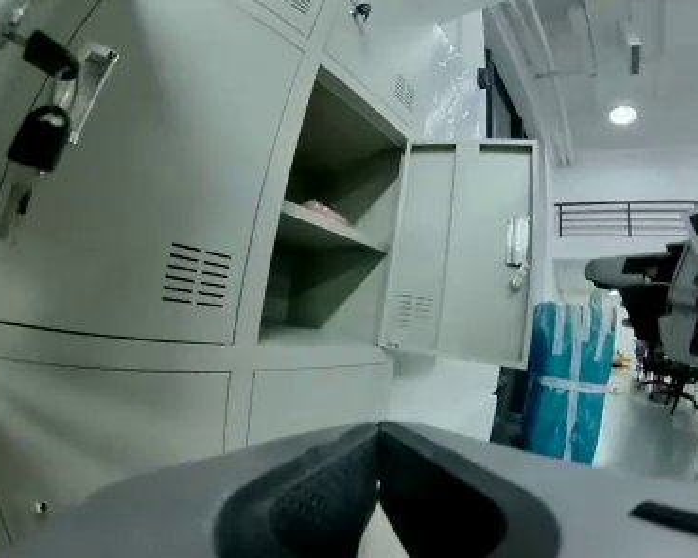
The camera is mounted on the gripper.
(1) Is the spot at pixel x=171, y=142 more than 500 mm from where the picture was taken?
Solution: Nope.
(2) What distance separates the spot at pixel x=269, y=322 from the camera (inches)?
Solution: Approximately 27.9 in.
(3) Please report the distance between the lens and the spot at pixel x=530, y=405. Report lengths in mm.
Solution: Approximately 1249 mm.
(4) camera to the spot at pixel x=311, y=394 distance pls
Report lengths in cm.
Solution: 39.7 cm or so.
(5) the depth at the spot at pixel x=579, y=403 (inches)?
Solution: Roughly 42.0 in from the viewpoint.
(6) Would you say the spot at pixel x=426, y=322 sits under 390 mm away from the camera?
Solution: Nope.
